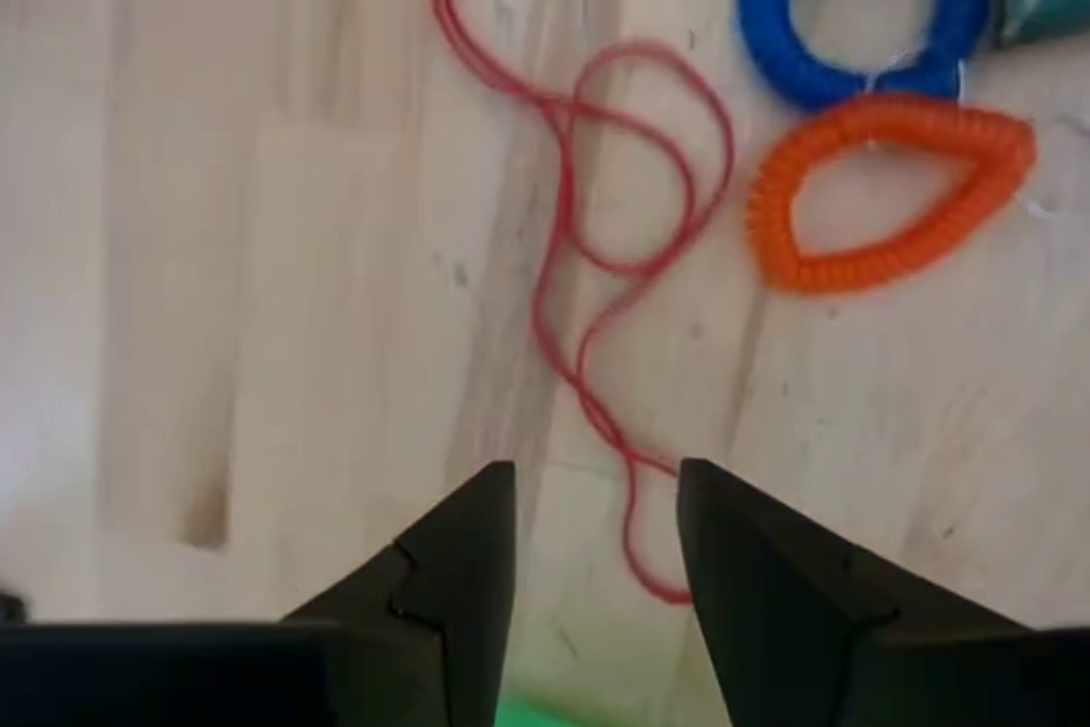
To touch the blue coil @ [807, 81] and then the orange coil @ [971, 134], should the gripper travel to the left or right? Right
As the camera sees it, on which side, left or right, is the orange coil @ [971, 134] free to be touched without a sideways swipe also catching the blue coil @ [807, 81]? Right
